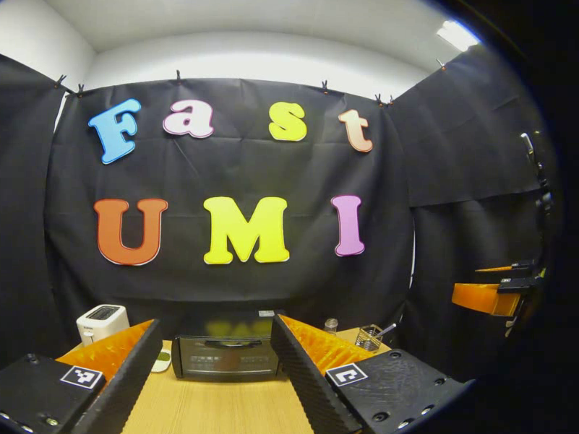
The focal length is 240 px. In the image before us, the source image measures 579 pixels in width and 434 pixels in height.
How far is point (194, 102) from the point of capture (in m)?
0.858

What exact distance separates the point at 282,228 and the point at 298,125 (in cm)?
54.8

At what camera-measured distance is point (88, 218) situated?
644 millimetres

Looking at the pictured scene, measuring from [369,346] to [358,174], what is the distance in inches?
31.89

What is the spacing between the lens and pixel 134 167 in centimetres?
74.6

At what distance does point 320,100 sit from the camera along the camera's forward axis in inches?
42.50

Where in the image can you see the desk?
[220,420]

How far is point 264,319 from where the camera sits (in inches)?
23.48

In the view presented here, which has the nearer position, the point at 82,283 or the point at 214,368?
the point at 214,368

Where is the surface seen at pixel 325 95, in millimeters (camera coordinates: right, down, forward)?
(249, -733, 1096)

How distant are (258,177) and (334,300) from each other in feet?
2.225

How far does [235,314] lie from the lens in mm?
621

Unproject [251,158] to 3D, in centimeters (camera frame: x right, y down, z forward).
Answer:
(-14.4, -27.4, 91.4)

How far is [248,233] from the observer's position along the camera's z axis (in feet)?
2.849

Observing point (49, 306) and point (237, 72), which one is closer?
point (49, 306)

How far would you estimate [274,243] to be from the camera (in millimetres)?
896

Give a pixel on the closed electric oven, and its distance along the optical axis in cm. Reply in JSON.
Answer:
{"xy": [226, 355], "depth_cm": 46.3}

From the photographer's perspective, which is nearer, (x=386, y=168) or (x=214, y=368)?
(x=214, y=368)

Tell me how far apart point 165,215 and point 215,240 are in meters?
0.219
